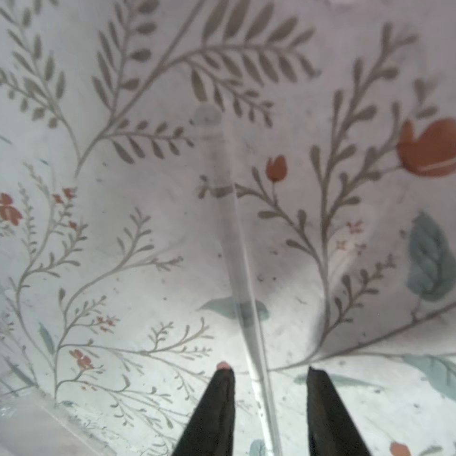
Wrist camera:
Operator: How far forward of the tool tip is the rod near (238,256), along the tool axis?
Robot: ~1.5 cm
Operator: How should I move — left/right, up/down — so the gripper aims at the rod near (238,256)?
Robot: left 0.9 cm; up 3.4 cm
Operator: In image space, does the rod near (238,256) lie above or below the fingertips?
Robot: above
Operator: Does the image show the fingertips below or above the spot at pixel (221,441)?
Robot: above
